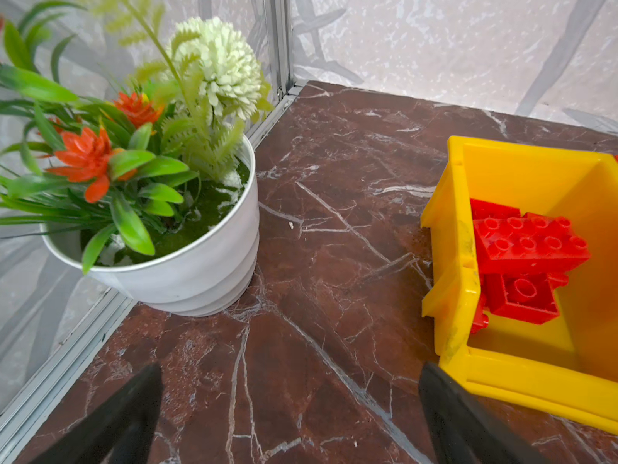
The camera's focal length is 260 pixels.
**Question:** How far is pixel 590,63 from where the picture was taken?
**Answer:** Around 35.5cm.

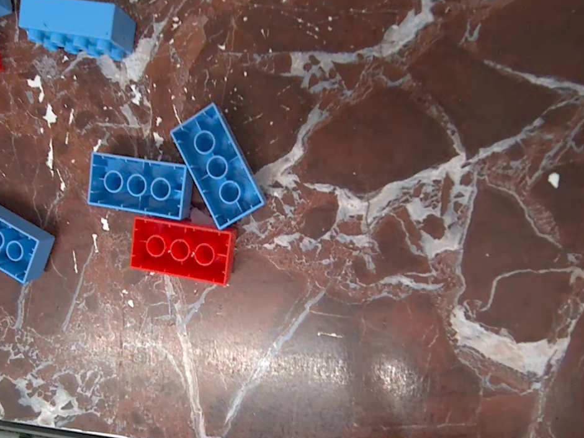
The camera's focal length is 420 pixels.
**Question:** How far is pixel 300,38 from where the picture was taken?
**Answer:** Around 26.4cm.

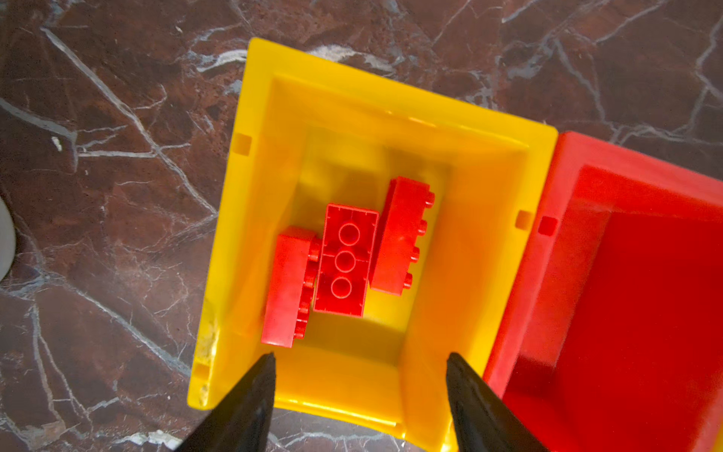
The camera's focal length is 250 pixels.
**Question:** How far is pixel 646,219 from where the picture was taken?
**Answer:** Around 15.6cm.

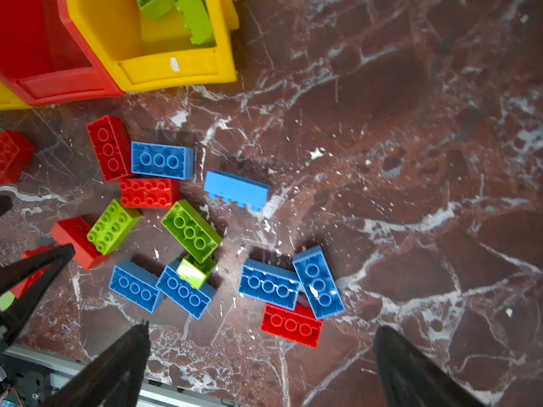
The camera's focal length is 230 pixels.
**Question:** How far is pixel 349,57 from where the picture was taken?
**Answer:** Around 22.7cm.

